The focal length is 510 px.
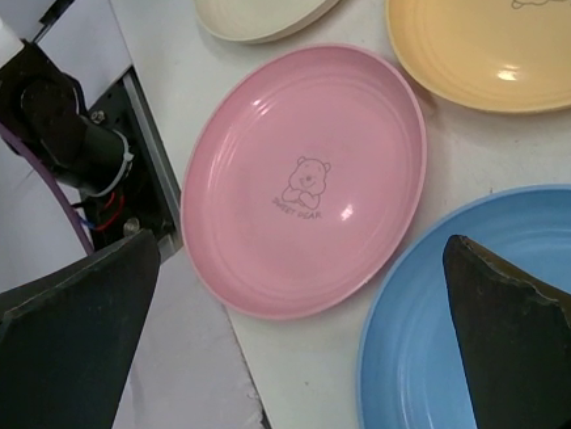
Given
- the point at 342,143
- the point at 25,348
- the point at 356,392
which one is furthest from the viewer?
the point at 342,143

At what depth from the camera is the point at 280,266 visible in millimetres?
363

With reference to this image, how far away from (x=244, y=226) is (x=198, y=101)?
0.488 feet

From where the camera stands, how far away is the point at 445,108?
1.076ft

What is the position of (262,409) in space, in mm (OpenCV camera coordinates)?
(-15, 130, 350)

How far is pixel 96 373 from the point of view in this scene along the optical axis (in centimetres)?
11.6

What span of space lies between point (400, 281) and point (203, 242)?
6.55 inches

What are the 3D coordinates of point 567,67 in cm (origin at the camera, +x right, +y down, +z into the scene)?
(16.5, -8.6, 28.5)

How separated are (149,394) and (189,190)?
160 millimetres

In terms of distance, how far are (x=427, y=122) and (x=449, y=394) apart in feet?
0.55

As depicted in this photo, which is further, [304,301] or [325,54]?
[325,54]

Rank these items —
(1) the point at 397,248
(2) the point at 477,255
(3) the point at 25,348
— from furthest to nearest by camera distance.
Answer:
(1) the point at 397,248 → (2) the point at 477,255 → (3) the point at 25,348

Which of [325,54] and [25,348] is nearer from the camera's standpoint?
[25,348]

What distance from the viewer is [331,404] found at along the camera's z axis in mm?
320

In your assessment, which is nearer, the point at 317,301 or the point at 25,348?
the point at 25,348

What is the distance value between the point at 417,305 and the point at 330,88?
17.5cm

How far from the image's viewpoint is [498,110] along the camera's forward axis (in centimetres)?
28.1

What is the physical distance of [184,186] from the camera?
413mm

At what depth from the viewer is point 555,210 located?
259 millimetres

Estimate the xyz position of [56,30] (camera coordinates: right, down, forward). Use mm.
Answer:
(-298, -240, 676)

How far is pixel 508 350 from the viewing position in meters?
0.10

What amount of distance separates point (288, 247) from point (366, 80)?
0.13 meters

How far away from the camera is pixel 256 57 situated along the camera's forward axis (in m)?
0.45
